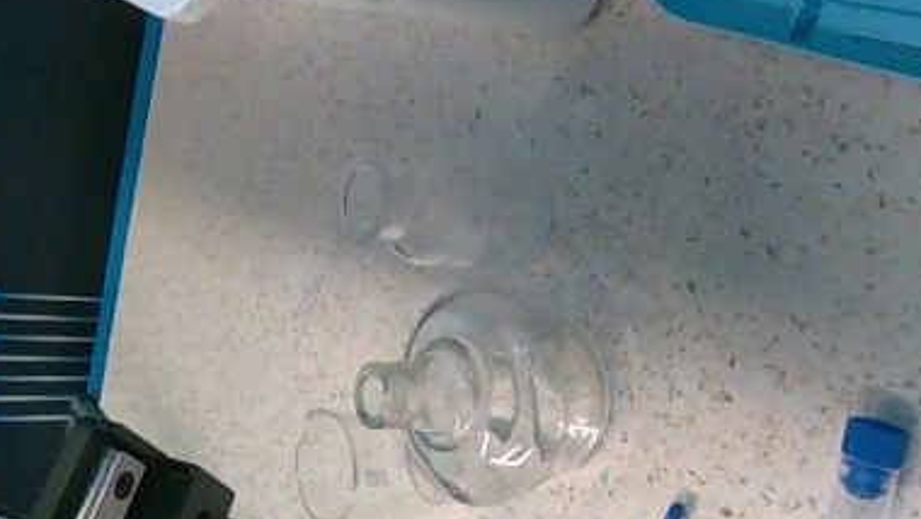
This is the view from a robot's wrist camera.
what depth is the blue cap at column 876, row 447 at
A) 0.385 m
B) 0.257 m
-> B)
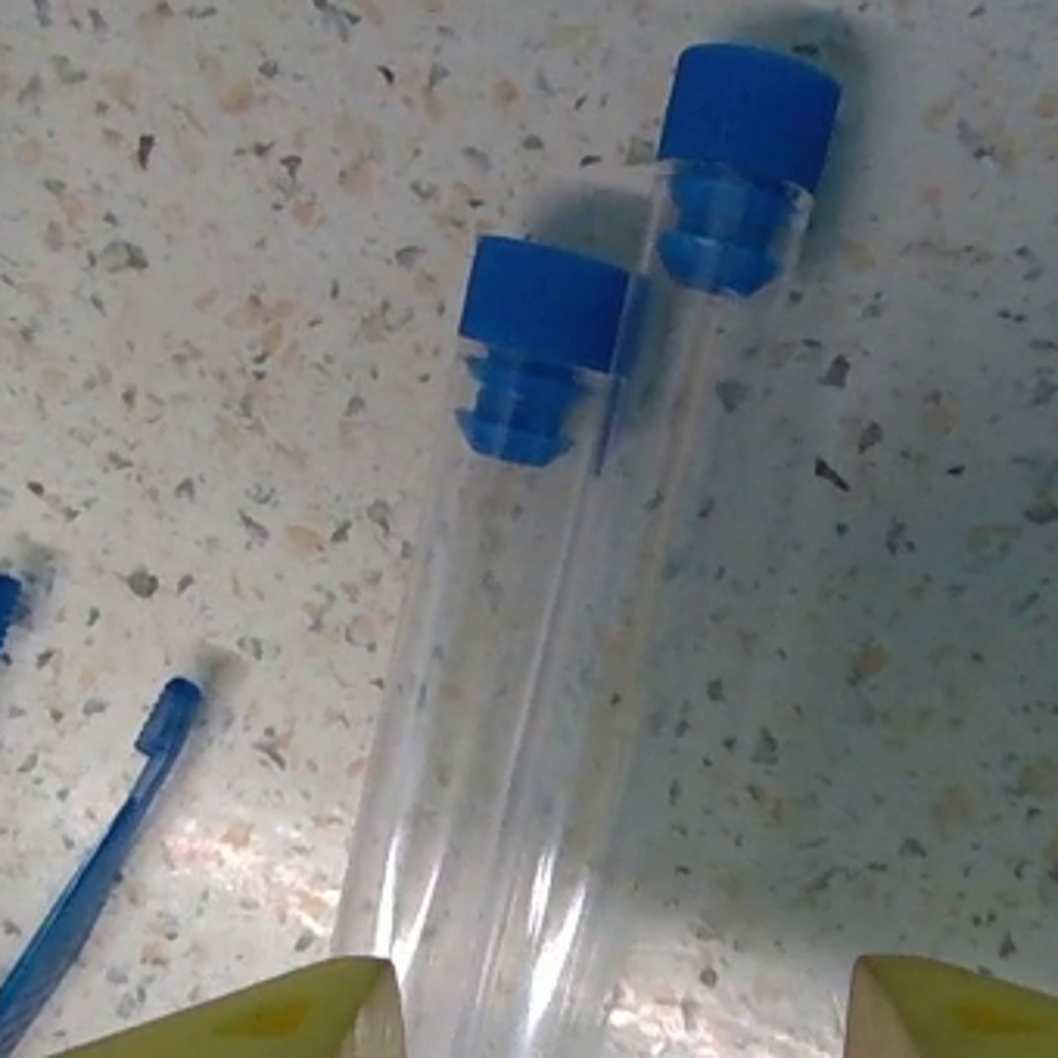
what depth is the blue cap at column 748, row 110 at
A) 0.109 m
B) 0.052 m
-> A)
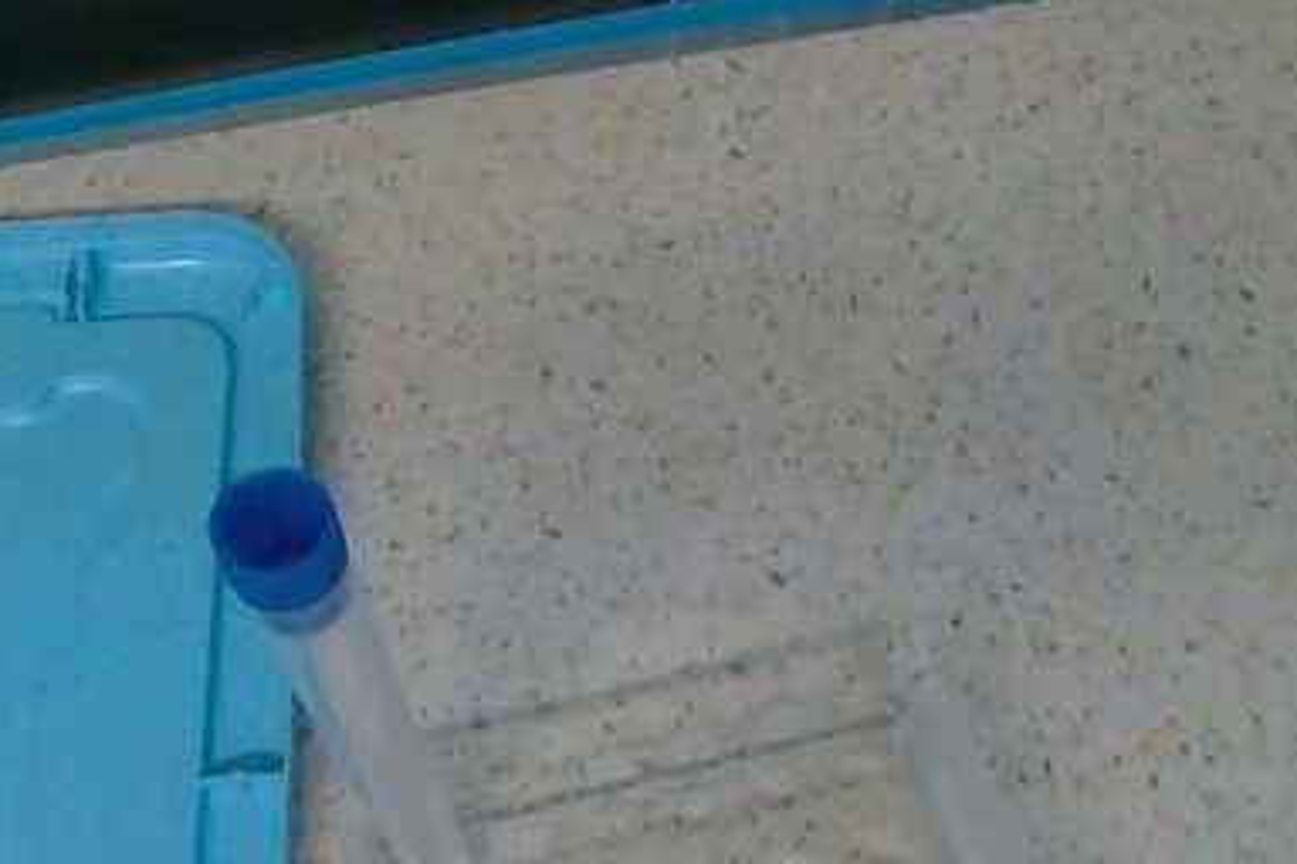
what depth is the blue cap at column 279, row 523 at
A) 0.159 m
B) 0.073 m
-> A)
